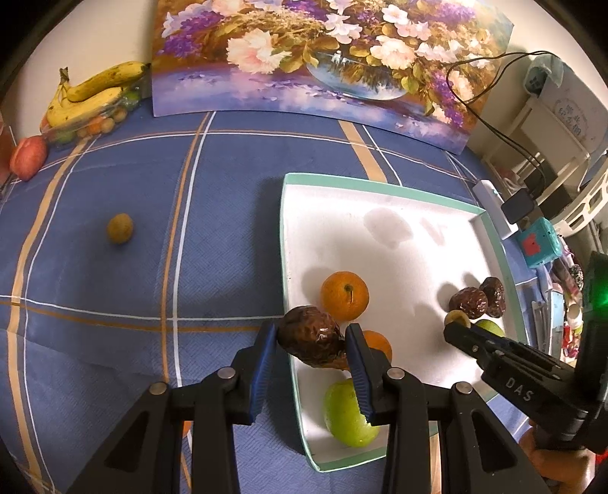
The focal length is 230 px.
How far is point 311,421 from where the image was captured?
0.459 ft

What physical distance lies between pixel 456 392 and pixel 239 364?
0.083m

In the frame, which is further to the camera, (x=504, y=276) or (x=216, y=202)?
(x=504, y=276)

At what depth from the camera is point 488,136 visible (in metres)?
0.415

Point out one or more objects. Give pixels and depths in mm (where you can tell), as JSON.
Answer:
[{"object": "flower painting", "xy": [323, 65]}, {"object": "small tan fruit", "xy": [120, 228], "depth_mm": 149}, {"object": "red fruit", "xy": [27, 158]}, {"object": "white tray", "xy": [380, 182]}, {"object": "wrinkled brown fruit", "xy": [310, 336], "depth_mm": 109}, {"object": "green fruit", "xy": [346, 416], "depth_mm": 118}]

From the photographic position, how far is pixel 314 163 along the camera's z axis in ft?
0.804

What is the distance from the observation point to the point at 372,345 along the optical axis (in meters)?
0.147

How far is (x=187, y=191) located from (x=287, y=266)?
0.408 feet

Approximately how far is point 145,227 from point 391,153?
331 millimetres

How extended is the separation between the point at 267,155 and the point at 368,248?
0.149m

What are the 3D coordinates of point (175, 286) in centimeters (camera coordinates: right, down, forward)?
(-10.2, 1.5, 16.0)

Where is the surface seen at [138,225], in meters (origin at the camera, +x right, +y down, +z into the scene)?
(-0.155, -0.038, 0.170)

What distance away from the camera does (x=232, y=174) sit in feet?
0.702

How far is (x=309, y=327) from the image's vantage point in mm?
110

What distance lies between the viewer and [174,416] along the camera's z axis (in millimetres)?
61

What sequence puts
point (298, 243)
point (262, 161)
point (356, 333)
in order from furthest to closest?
1. point (262, 161)
2. point (298, 243)
3. point (356, 333)

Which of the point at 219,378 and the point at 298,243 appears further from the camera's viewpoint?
the point at 298,243

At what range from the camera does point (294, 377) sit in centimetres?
12.8
